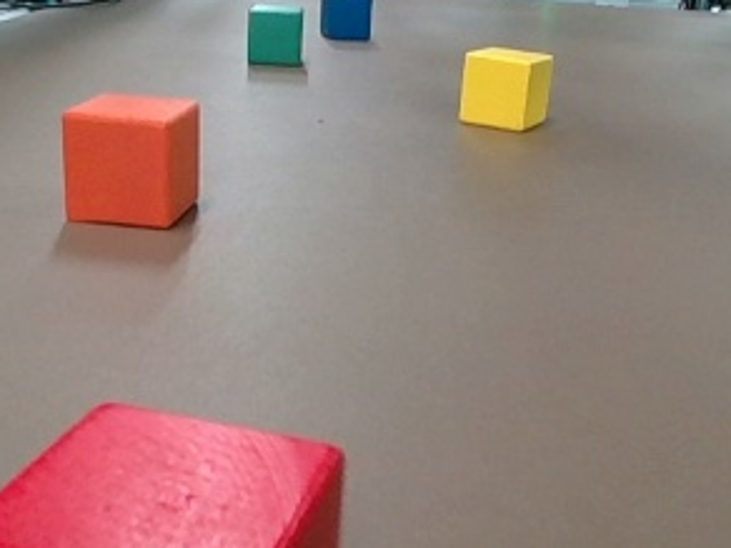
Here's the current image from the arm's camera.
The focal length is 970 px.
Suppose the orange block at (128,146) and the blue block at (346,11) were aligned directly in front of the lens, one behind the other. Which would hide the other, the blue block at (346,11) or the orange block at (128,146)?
the orange block
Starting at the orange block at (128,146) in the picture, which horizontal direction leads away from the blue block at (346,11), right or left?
left
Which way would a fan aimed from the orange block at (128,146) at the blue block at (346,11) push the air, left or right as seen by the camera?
right
